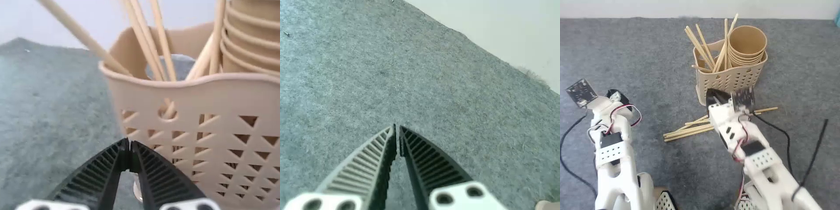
Taking depth into account, point (76,158) and point (116,6) are 31.4 cm apart.
The distance from the camera to point (176,9) is 36.9 cm.
Point (45,30) sits 53.1 cm from the camera.
When point (16,172) and point (42,39) are compared by distance to the camera, the closer is point (16,172).
From the camera's viewpoint, the farther of point (116,6) and point (11,26) is point (11,26).
Looking through the camera, point (76,158) is about 26.1 cm away.
